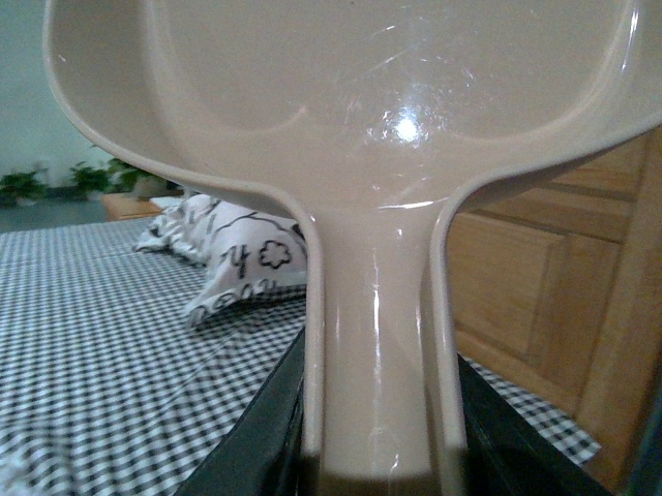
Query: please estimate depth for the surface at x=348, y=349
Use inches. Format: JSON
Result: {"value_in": 3.3}
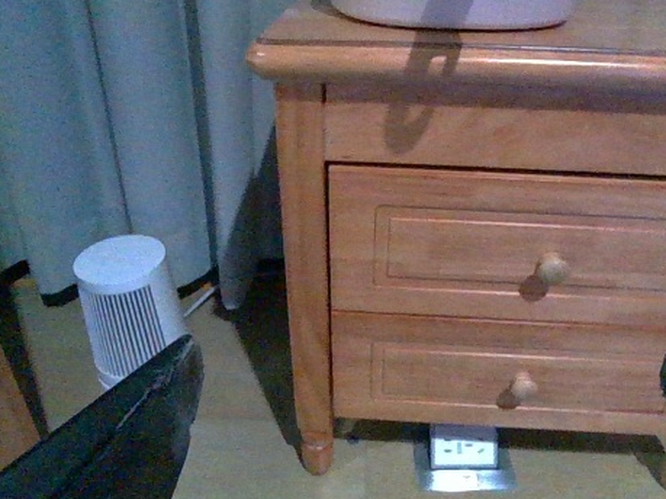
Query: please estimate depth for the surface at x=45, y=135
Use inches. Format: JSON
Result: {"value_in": 30.5}
